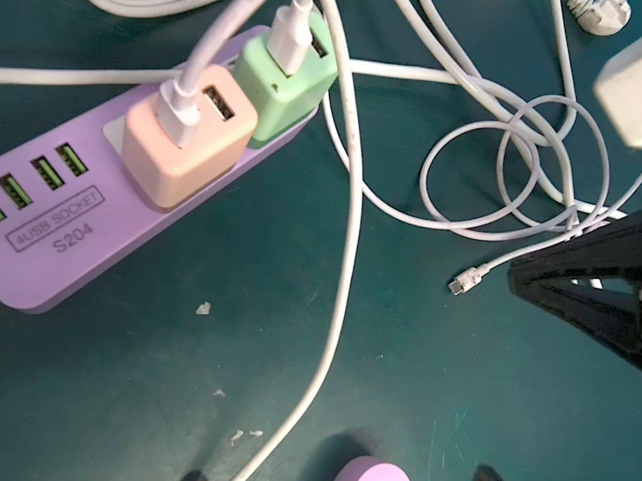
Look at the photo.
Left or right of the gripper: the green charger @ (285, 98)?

Going by the photo, left.

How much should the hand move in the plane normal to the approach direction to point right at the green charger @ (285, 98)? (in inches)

Move the gripper 0.8 inches to the left and 2.3 inches up.

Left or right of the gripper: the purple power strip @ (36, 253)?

Going by the photo, left.

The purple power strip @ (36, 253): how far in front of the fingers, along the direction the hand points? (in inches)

Approx. 2.8 inches.

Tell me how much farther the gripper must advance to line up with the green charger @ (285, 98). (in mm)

That'd be 100 millimetres.

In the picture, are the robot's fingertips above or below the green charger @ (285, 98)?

In the picture, the robot's fingertips are below the green charger @ (285, 98).

